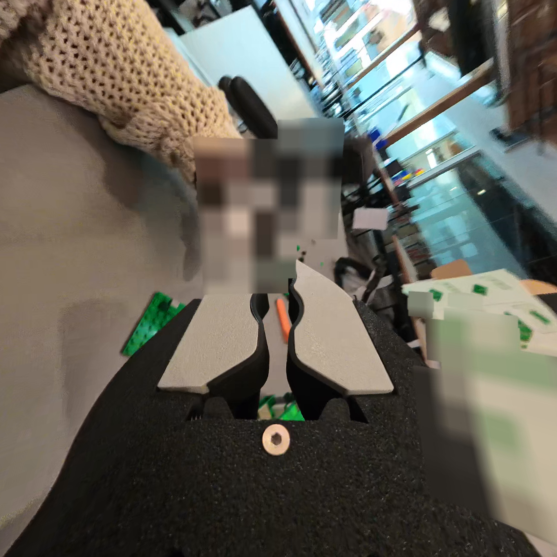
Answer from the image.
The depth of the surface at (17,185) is 0.18 meters.
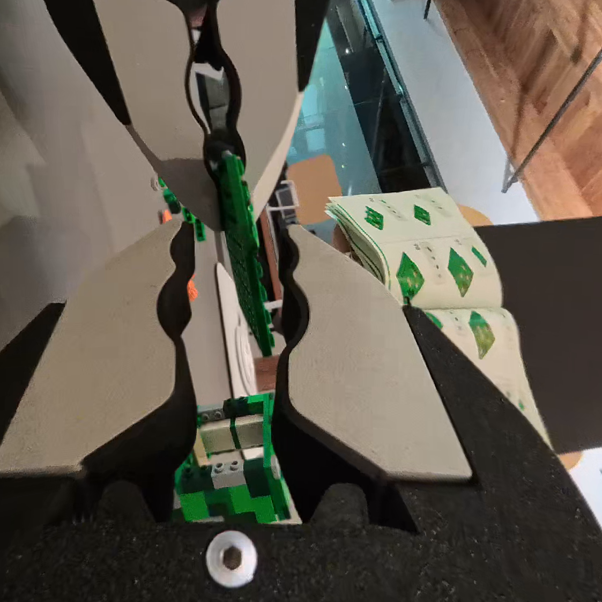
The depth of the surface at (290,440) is 0.07 meters.
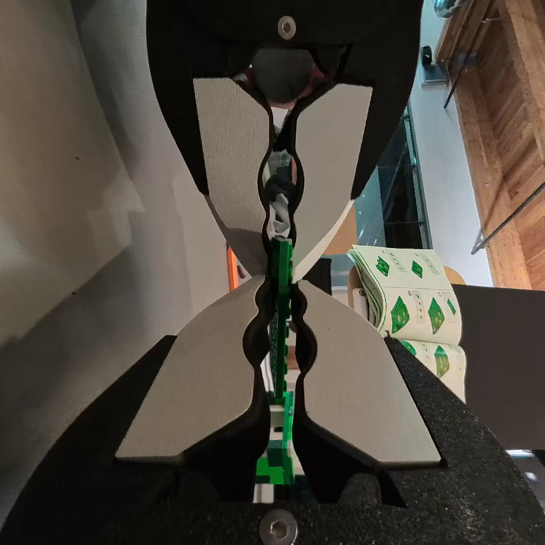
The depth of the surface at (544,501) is 2.64 meters.
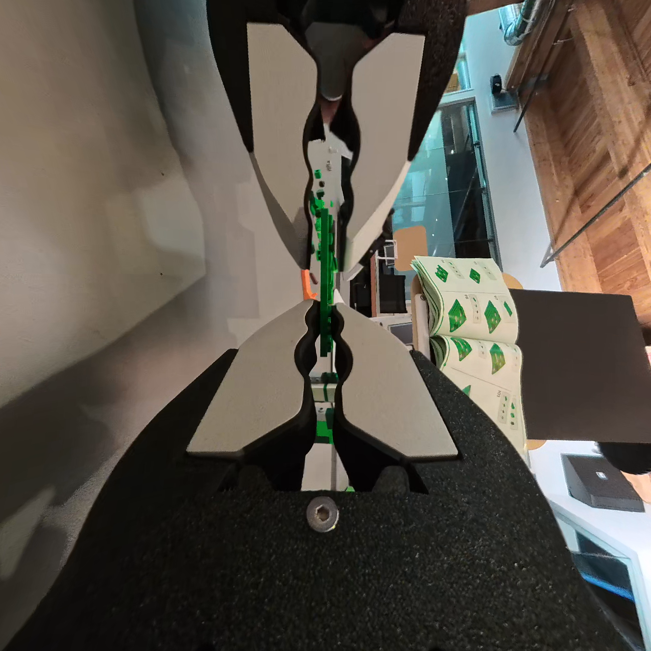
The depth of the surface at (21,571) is 0.08 meters.
